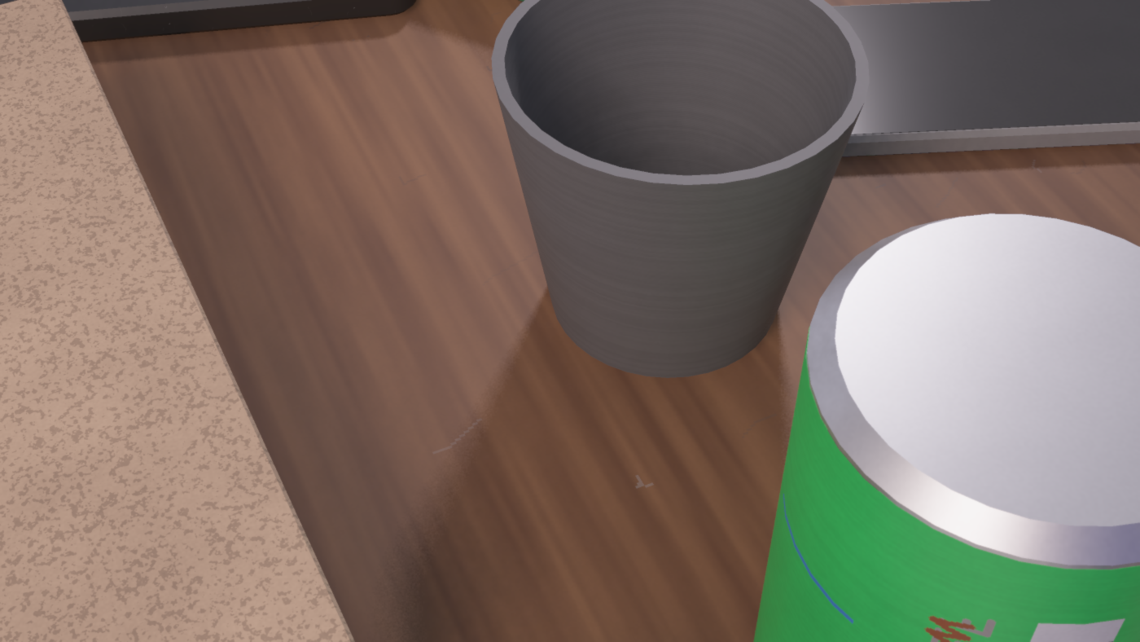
**Of the two, the cup at <675, 112> and the point at <577, 200>, which one is farther back?
[1] the point at <577, 200> [2] the cup at <675, 112>**
2

**Estimate depth: the point at <791, 347>.
[1] 37.8cm [2] 8.1cm [3] 17.5cm**
1

**Guess how far the point at <828, 37> is from the lens.
[1] 24.8cm [2] 34.8cm**
2

**So how far away from us is the point at <149, 212> in this picture?
[1] 73.8cm [2] 33.5cm**
2

**Find the depth of the point at <133, 142>.
[1] 26.5cm [2] 43.5cm**
2

**How far apart are the cup at <675, 112> and the point at <828, 37> in real space, point to point?
[1] 1.5cm [2] 5.4cm [3] 2.8cm**
2

**I want to know how far the point at <209, 279> is from the camera.
[1] 21.6cm [2] 39.5cm**
2

**camera to the point at <722, 131> distance pls
[1] 71.5cm [2] 38.7cm [3] 21.0cm**
2

